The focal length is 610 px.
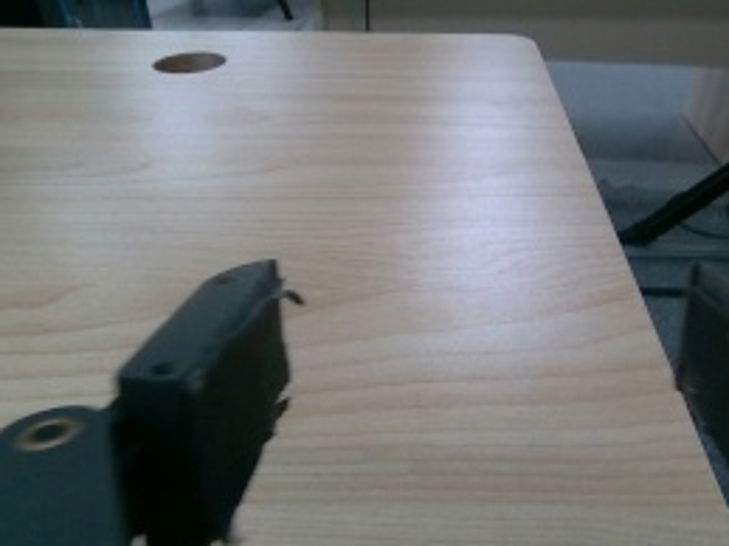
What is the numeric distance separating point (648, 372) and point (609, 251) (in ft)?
0.214

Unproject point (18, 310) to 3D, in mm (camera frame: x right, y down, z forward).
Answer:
(-115, 13, 218)

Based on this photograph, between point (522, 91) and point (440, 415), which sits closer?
point (440, 415)

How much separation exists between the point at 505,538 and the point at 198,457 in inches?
3.67

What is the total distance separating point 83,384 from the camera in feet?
0.613

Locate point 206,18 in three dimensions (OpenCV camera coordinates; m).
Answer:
(-0.771, -1.262, 3.108)

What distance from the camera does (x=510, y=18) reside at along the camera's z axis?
1414mm

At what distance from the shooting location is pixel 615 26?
140.4 cm

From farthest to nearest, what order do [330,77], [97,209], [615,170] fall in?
[615,170] > [330,77] > [97,209]

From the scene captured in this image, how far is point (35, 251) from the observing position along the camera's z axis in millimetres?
247

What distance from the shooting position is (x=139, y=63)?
444 millimetres

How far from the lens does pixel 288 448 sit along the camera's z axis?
163mm

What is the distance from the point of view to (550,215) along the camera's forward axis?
25.2 centimetres

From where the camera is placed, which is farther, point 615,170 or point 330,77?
point 615,170

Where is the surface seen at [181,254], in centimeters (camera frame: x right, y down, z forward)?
(-6.9, -0.7, 24.1)

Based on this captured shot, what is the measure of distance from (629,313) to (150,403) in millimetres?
171

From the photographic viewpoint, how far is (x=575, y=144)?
310 mm

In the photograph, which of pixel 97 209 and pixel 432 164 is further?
pixel 432 164

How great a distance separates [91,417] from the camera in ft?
0.228

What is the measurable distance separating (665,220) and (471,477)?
127.4 centimetres

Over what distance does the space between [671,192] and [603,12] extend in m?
0.475

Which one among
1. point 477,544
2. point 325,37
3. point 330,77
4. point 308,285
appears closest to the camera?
point 477,544

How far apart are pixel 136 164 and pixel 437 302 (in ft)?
0.584
